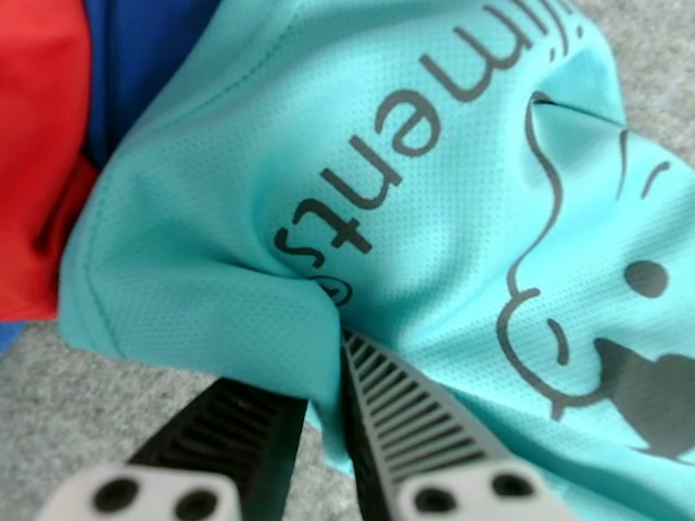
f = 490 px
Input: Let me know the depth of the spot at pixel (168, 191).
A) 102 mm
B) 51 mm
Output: A) 102 mm
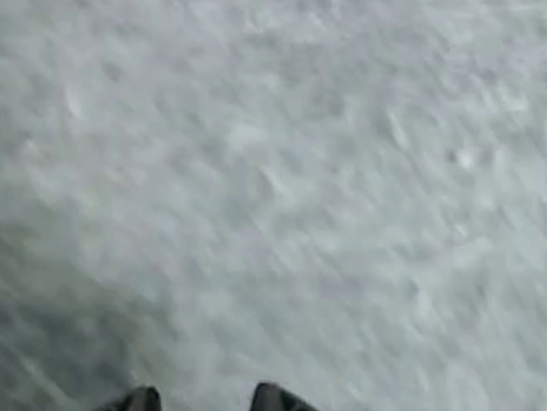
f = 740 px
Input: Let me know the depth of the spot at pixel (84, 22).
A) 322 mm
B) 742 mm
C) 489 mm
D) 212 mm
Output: D) 212 mm
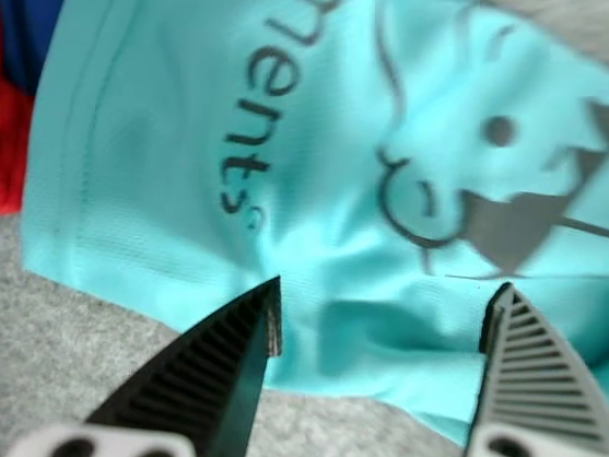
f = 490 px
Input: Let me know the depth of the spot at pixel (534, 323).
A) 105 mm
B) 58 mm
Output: A) 105 mm
